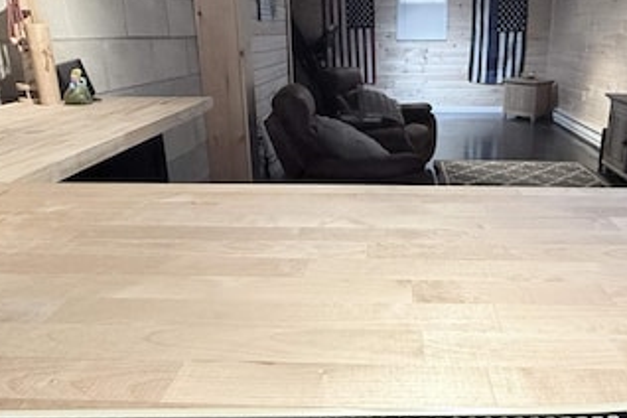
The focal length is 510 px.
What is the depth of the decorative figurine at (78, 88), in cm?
205.5
